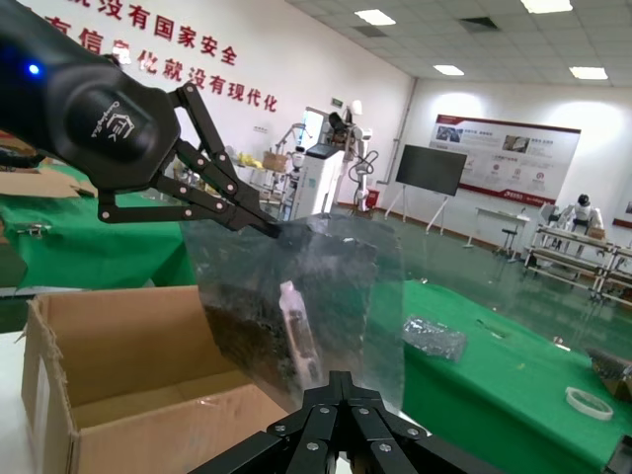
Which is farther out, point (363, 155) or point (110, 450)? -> point (363, 155)
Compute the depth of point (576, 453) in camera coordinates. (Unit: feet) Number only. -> 2.4
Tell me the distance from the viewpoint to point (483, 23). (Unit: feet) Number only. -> 17.0
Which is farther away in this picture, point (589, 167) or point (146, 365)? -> point (589, 167)
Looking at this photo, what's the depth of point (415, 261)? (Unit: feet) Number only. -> 16.8
